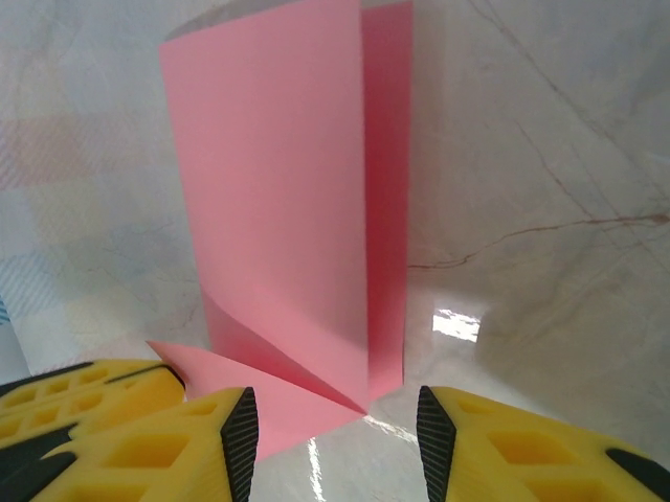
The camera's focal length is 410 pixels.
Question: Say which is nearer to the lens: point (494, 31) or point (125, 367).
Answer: Point (494, 31)

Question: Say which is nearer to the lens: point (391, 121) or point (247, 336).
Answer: Point (391, 121)

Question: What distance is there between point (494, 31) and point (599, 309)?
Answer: 5.6 centimetres

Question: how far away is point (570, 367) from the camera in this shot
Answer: 8.6 centimetres

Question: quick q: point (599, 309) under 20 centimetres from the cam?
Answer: Yes

